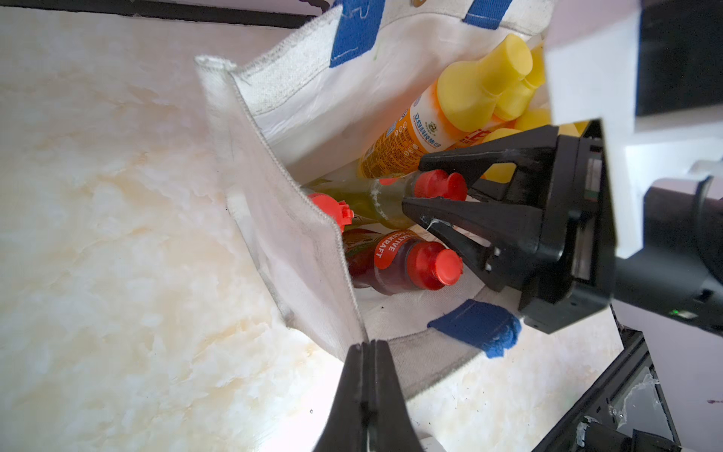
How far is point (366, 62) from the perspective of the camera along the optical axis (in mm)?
194

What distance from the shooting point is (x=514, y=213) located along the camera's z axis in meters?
0.129

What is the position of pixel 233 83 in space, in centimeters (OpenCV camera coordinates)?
(-4.8, -4.6, 9.4)

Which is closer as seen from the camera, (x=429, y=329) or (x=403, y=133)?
(x=429, y=329)

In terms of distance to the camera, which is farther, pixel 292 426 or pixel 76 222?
pixel 292 426

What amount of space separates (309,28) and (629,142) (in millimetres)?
129

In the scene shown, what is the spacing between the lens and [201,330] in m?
0.268

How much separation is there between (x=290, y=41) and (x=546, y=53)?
0.096 m

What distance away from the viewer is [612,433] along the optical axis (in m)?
0.436

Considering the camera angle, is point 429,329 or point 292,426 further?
point 292,426

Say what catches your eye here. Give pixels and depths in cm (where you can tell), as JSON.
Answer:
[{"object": "yellow-green bottle", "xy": [372, 200]}, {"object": "shopping bag", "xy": [281, 219]}, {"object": "red bottle", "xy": [375, 269], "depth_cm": 19.4}]

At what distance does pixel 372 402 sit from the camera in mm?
67

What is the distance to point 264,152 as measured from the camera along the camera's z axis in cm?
9.7

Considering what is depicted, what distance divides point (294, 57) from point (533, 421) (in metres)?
0.599

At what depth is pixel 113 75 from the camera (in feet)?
0.905

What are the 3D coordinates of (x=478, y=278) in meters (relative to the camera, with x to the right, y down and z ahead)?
(0.077, 0.039, 0.170)

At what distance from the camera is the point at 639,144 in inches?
3.17
